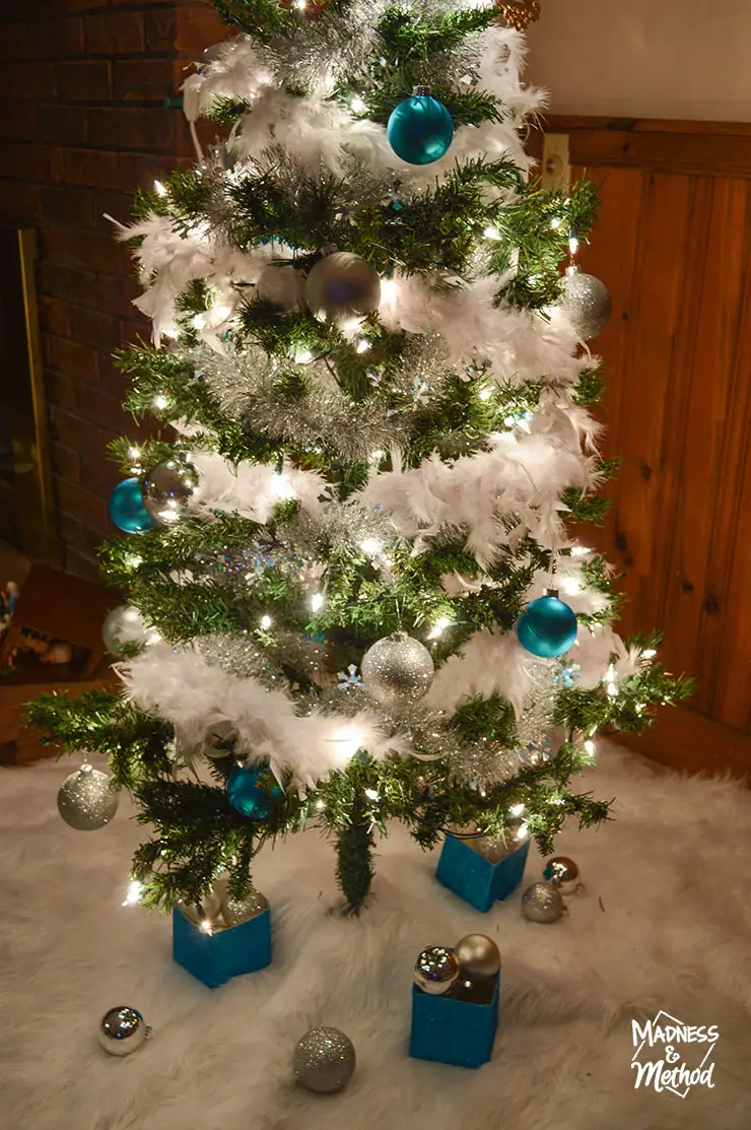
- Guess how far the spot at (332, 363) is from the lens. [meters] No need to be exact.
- Around 1.36 m
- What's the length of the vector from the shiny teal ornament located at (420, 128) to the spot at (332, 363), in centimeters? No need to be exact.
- Around 22 cm
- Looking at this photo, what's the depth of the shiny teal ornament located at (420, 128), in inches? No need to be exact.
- Around 49 in
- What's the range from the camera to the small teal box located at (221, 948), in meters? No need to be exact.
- Around 1.53 m
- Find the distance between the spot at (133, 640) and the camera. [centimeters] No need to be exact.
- Around 158 cm
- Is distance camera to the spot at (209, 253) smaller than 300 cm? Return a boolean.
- True
